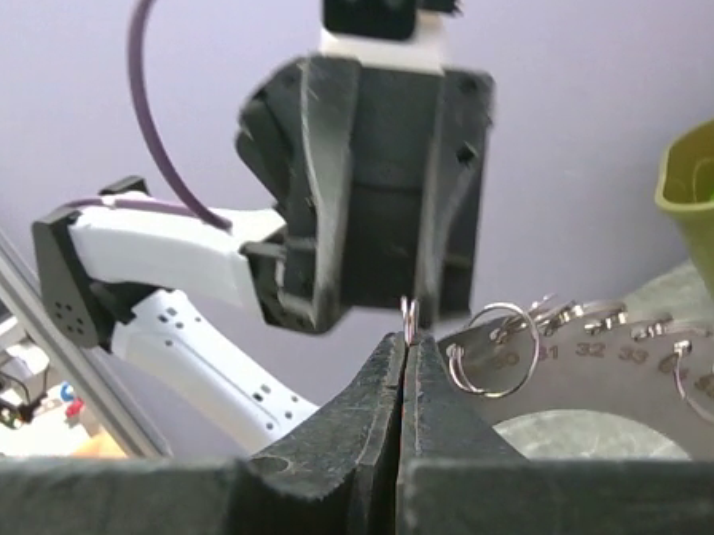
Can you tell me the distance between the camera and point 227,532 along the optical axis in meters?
0.034

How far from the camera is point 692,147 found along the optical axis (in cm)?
69.7

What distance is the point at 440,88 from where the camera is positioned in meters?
0.250

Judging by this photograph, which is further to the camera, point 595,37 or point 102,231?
point 595,37

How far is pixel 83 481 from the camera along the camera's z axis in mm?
36

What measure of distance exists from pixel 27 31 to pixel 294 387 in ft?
1.658

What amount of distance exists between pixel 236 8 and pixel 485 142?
0.550m

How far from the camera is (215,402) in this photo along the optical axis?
52.8 centimetres

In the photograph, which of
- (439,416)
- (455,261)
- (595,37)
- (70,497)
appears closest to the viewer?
(70,497)

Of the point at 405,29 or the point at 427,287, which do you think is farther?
the point at 405,29

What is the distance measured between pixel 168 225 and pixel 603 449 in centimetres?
42.7

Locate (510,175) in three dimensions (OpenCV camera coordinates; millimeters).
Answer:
(198, -118, 789)

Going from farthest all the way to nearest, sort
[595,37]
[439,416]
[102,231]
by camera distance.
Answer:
1. [595,37]
2. [102,231]
3. [439,416]

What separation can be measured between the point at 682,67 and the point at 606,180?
0.175 meters

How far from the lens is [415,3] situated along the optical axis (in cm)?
26.1

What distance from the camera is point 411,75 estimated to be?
0.835 ft

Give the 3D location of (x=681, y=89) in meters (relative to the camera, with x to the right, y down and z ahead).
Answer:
(0.423, -0.233, 0.774)

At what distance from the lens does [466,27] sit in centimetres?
74.7

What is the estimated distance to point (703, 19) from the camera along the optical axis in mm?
756

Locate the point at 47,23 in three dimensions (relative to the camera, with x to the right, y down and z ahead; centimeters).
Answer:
(-32.3, -25.7, 69.5)

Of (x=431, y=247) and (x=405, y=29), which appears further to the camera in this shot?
(x=405, y=29)

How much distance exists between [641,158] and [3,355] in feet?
3.022
